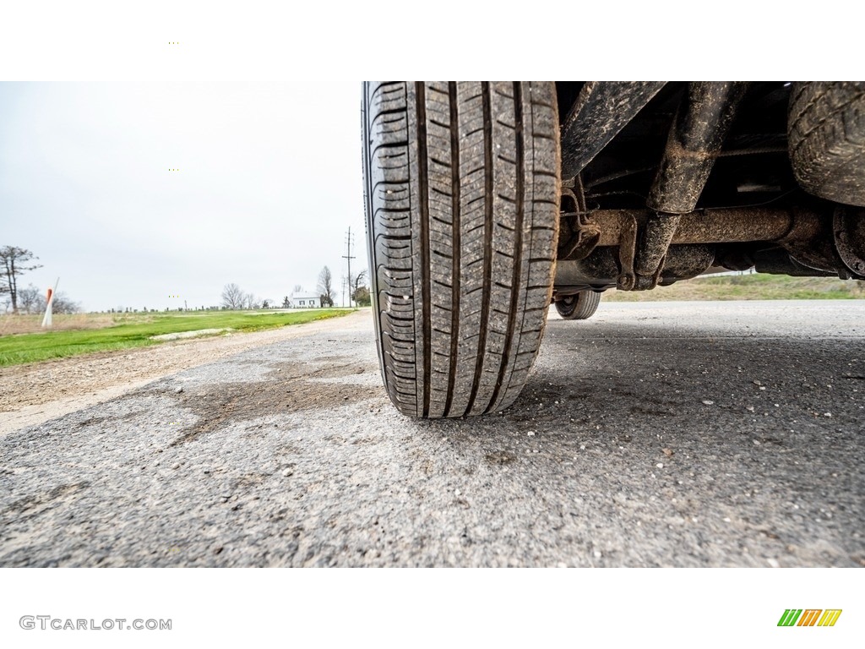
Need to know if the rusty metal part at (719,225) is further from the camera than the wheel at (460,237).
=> yes
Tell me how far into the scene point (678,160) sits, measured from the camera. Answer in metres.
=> around 0.675 m
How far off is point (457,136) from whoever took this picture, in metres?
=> around 0.557 m
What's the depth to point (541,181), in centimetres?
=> around 57.6 cm
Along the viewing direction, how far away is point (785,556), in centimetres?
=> around 43.5 cm
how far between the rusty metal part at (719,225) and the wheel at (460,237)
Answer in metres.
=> around 0.659 m
